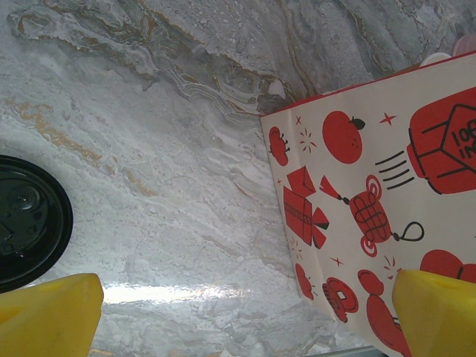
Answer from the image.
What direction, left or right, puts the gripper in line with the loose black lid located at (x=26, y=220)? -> Left.
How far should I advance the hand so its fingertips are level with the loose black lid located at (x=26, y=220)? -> 0.103 m.
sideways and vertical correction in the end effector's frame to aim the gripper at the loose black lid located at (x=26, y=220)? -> 0.157 m left and 0.044 m down.
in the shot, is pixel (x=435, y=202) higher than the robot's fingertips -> Yes.
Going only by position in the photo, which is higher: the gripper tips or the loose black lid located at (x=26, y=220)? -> The loose black lid located at (x=26, y=220).
